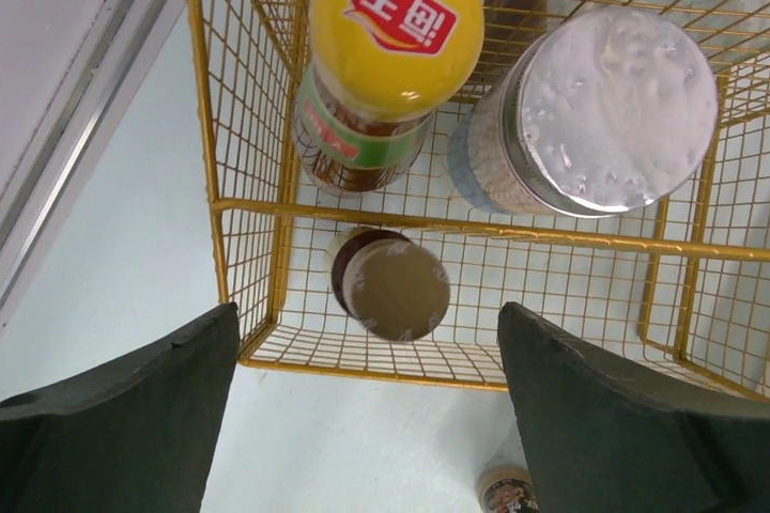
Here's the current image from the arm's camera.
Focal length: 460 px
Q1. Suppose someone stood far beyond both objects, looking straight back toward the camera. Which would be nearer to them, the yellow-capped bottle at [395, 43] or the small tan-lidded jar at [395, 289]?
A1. the small tan-lidded jar

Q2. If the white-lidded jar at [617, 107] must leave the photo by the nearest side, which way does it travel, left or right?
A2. right

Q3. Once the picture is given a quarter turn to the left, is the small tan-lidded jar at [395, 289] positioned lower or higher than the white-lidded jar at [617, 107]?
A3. lower

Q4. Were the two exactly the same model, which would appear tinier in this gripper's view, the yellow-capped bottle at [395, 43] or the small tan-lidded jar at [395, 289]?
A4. the small tan-lidded jar

